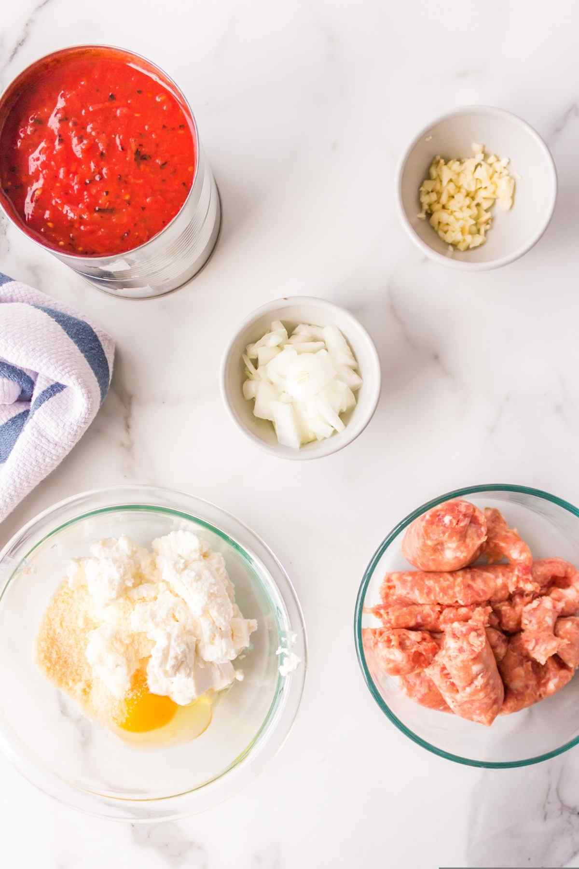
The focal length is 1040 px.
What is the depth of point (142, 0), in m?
0.610
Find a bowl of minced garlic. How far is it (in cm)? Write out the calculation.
Position in the image: (476, 188)
Edge pixels: (440, 262), (513, 115)
Span in the image = √((513 - 440)² + (262 - 115)²) = 164 px
Real span ≈ 9.2 cm
Depth = focal length · real span / span in the image = 1040 · 9.2 / 164 = 58.3 cm
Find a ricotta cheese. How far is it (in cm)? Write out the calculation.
Position in the image: (162, 616)
Edge pixels: (89, 550), (233, 679)
Span in the image = √((233 - 89)² + (679 - 550)²) = 193 px
Real span ≈ 10.7 cm
Depth = focal length · real span / span in the image = 1040 · 10.7 / 193 = 57.7 cm
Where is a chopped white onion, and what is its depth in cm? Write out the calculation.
Position in the image: (301, 382)
Edge pixels: (278, 320), (313, 440)
Span in the image = √((313 - 278)² + (440 - 320)²) = 125 px
Real span ≈ 6.9 cm
Depth = focal length · real span / span in the image = 1040 · 6.9 / 125 = 57.4 cm
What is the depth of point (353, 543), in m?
0.608
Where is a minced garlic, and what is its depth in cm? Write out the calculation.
Position in the image: (465, 196)
Edge pixels: (437, 233), (496, 156)
Span in the image = √((496 - 437)² + (233 - 156)²) = 97 px
Real span ≈ 5.4 cm
Depth = focal length · real span / span in the image = 1040 · 5.4 / 97 = 57.9 cm
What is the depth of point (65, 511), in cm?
61.0
